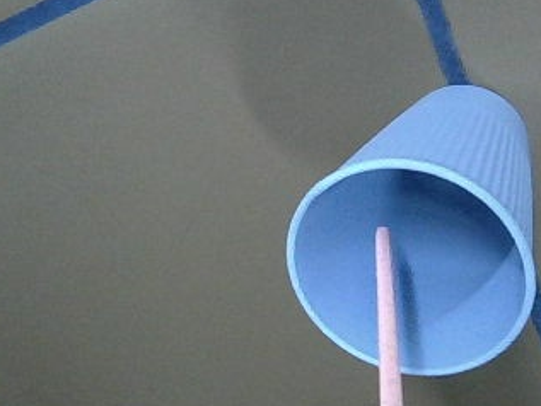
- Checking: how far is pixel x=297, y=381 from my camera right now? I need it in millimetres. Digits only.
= 440
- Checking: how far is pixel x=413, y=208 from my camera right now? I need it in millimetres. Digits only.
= 331
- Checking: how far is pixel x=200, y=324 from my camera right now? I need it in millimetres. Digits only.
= 448
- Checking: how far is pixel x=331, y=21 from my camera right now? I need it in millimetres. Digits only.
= 337
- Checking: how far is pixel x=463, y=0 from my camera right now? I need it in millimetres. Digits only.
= 312
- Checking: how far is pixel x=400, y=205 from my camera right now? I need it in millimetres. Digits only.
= 327
